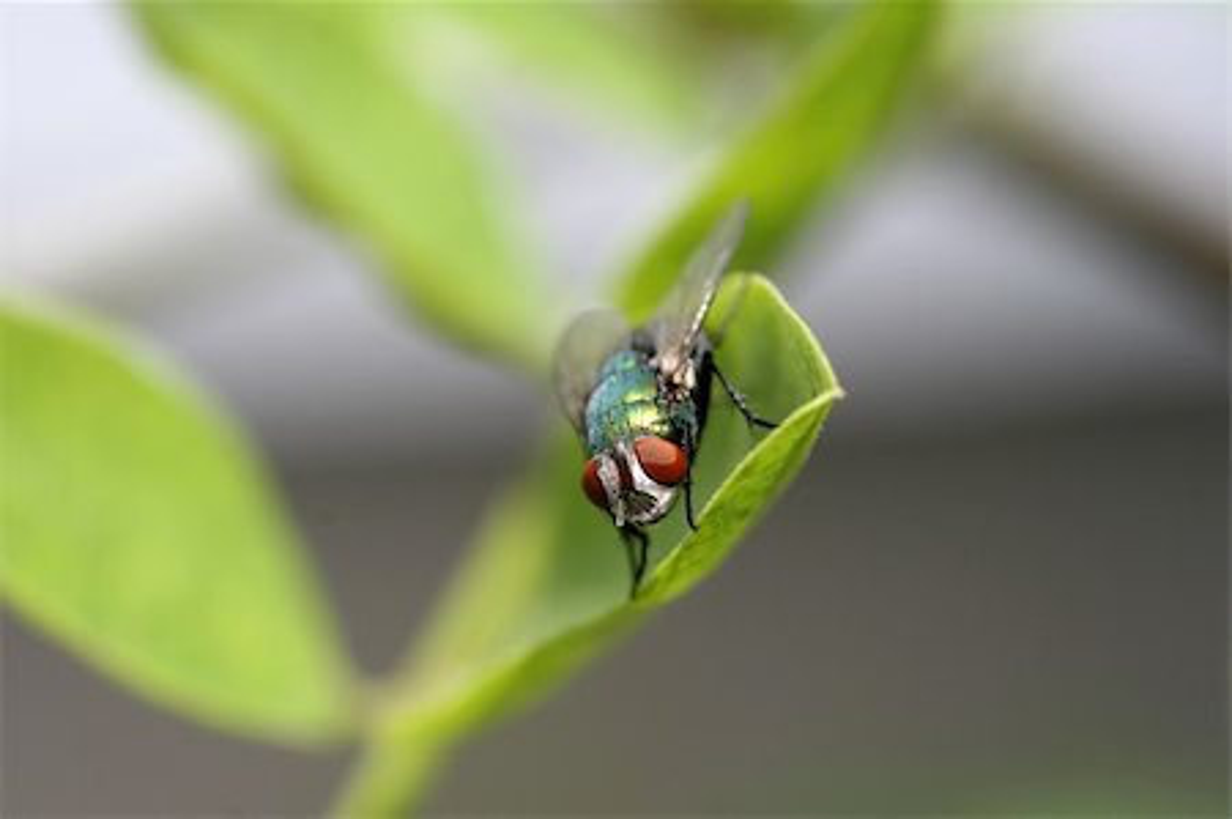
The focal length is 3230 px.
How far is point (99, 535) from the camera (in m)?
0.090
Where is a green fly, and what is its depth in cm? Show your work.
Pixel: (647, 395)
Opposite edges: (631, 595), (735, 206)
Apparent size = √((735 − 631)² + (595 − 206)²) = 403 px
Physical size ≈ 1.1 cm
Distance from the camera = focal length × physical size ÷ apparent size = 3230 × 1.1 ÷ 403 = 8.8 cm
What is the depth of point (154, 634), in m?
0.091
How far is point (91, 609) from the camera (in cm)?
8.9
